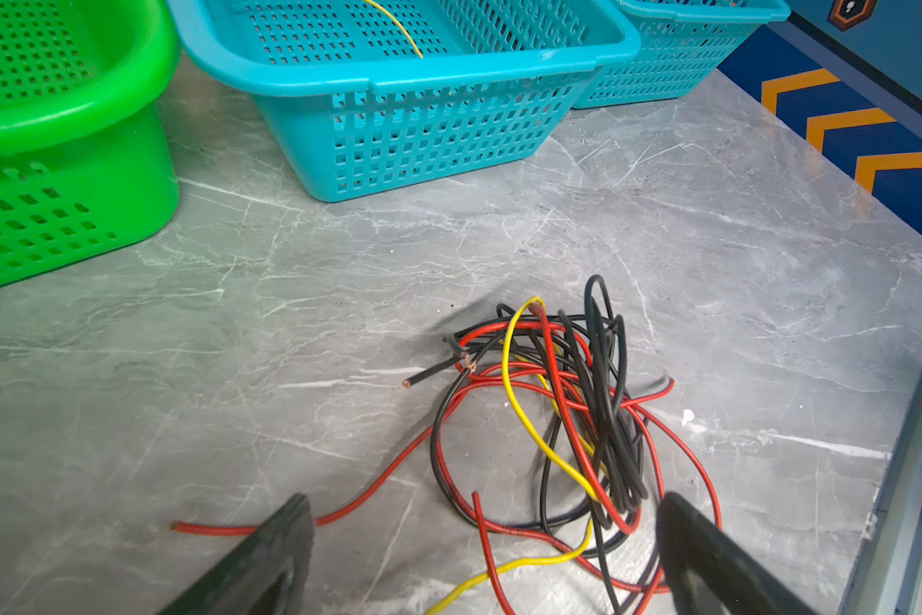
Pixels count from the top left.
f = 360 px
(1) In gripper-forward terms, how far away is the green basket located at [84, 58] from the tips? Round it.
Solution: 0.23 m
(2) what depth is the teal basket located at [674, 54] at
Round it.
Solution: 0.35 m
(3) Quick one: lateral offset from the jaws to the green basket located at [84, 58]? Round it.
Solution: 0.28 m to the left
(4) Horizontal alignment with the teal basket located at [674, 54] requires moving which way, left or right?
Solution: right
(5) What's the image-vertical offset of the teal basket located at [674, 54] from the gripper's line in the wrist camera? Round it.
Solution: 0.14 m up
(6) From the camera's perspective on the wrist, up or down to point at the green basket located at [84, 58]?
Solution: up
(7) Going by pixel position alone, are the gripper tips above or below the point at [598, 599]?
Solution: above
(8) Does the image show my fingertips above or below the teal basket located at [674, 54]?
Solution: below
